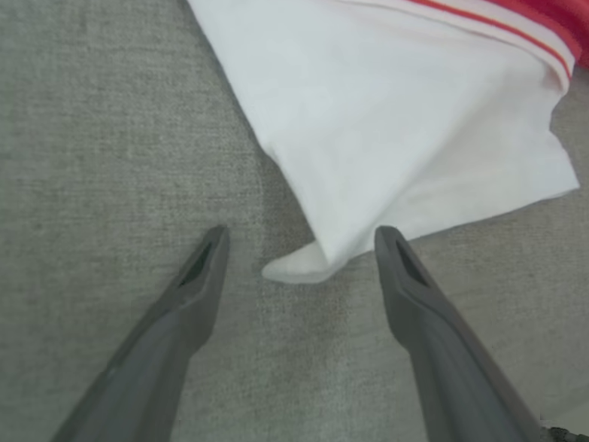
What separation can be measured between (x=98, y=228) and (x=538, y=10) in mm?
169

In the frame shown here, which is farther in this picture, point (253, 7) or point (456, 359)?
point (253, 7)

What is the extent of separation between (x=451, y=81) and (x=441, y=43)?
1.8 cm

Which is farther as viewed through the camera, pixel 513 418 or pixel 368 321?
pixel 368 321

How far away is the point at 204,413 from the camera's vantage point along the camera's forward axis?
9.5 centimetres

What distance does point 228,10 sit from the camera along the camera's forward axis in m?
0.095

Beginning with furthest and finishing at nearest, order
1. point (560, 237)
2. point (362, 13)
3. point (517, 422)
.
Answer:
point (560, 237)
point (362, 13)
point (517, 422)

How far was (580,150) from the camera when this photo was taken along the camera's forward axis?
6.03 inches

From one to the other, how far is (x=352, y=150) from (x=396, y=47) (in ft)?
0.119

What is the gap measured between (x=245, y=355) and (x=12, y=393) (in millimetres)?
53

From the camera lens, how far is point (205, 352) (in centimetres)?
9.5

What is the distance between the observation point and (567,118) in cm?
15.2

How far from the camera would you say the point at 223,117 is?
97mm

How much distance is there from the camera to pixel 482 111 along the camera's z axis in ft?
0.384

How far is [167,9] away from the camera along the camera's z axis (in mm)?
95

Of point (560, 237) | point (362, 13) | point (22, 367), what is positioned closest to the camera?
point (22, 367)

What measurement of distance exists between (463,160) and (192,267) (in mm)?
92

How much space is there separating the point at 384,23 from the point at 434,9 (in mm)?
24

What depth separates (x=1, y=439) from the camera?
0.083m

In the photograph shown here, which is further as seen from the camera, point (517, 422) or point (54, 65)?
point (54, 65)

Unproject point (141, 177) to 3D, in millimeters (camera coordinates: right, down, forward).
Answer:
(-37, -11, 89)

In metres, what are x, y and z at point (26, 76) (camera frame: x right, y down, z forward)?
(-0.062, -0.033, 0.082)

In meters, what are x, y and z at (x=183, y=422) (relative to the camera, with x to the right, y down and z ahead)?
(-0.028, 0.050, 0.093)
